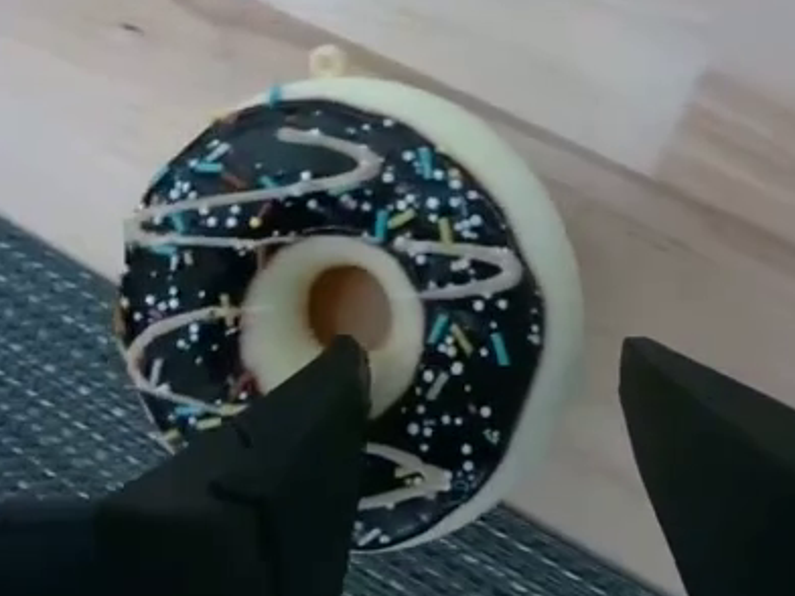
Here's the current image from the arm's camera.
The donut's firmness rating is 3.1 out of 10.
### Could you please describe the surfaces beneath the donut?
It is over a light wood-grain surface and a dark grey woven-looking material.

### Let me know the depth of the dark brown-iced donut at [463, 319].
0.100 m

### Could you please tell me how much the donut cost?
Sorry, the photo can't show its price.

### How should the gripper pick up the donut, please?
Please grip it gently by its outer sides, without squeezing it hard.

### to point at the dark brown-iced donut at [463, 319] how must the gripper move in left right and up down
Left: 0.007 m, up: 0.011 m

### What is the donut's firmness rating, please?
3.1 out of 10.

